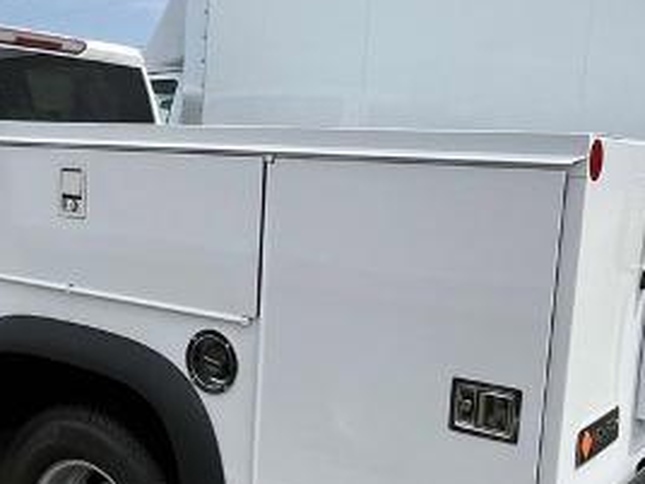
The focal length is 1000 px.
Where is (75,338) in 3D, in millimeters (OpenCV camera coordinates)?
(-713, 278, 2834)

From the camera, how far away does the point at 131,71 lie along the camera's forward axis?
5.42 m

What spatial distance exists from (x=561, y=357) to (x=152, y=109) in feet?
12.4

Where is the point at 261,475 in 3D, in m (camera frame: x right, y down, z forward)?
(-0.15, 0.58, 2.47)

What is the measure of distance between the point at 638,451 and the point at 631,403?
0.21 meters

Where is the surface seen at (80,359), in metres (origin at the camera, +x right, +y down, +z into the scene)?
(-0.69, 0.34, 2.81)

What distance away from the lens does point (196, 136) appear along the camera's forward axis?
102 inches

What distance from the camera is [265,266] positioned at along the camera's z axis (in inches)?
95.3

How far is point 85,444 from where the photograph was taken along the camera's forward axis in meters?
2.90

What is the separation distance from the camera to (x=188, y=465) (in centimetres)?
259

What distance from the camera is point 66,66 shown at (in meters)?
5.03

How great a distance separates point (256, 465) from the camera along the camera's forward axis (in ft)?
8.13

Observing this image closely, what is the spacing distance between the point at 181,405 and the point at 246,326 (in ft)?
1.04

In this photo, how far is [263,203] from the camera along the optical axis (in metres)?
2.42

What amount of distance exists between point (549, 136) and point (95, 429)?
1.58 m

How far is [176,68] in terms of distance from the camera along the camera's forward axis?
777 cm
